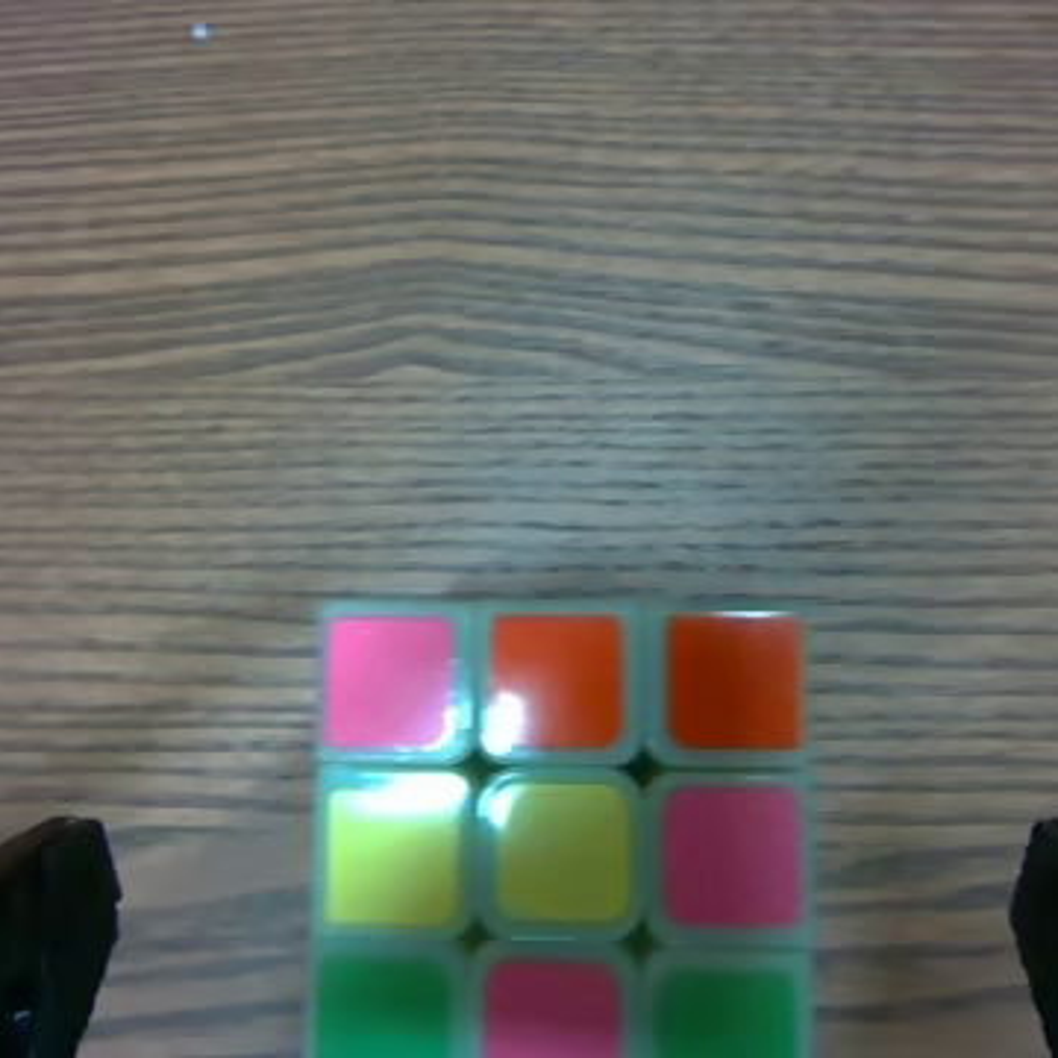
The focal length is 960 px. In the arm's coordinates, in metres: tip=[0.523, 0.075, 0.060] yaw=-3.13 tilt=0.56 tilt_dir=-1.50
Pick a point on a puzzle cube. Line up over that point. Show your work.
Puzzle cube: at (565, 824)
Going straight down, the gripper lands at: (551, 856)
Offset right in the picture ≈ 0.002 m
Offset up in the picture ≈ 0.004 m
Picture right, in the arm's axes = (cos(yaw), sin(yaw)) = (cos(-3.13), sin(-3.13)) = (-1.000, -0.012)
Picture up, in the arm's axes = (-sin(yaw), cos(yaw)) = (0.012, -1.000)
Move = offset right × picture right + offset up × picture up = 0.002 × (-1.000, -0.012) + 0.004 × (0.012, -1.000) = (-0.002, -0.004) m
Target = tip + move = (0.523, 0.075) + (-0.002, -0.004) = (0.521, 0.071) m
Length of the move = √((-0.002)² + (-0.004)²) = 0.004 m
Lined up before the move (within 0.02 m)? 0.004 < 0.02, so yes
